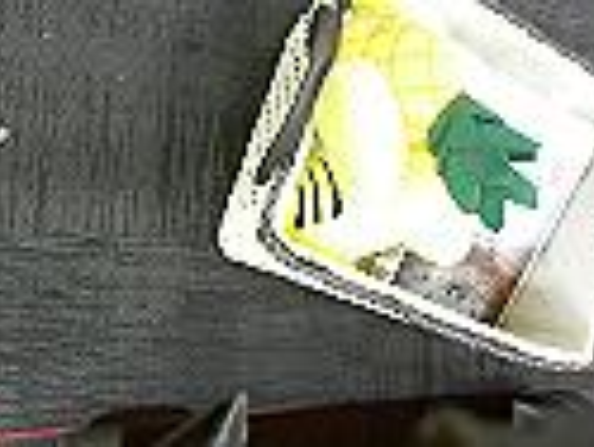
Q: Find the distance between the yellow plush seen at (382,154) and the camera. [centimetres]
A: 27.9 cm
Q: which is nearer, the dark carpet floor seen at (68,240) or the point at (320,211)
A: The point at (320,211)
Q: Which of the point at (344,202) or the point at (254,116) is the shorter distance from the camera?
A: The point at (344,202)
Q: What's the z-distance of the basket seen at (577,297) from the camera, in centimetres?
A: 46.3 cm
